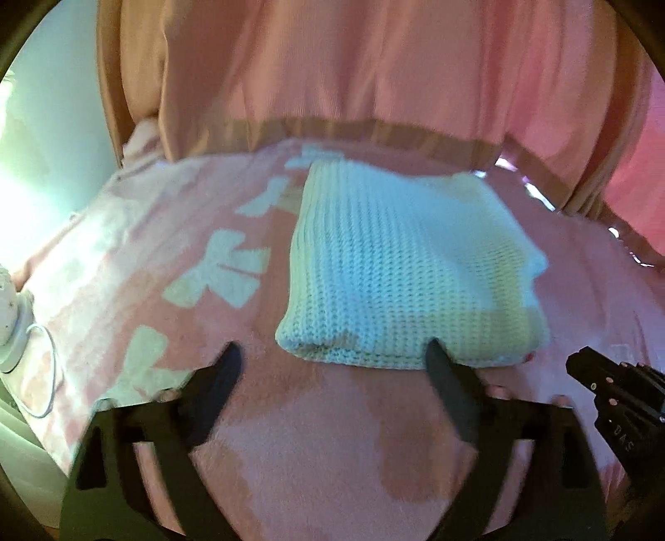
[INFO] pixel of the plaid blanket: No plaid blanket visible.
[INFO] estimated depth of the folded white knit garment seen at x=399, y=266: 0.174 metres.
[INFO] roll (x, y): Not in the image.
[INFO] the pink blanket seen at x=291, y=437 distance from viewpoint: 0.142 metres.
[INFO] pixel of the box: Box not found.
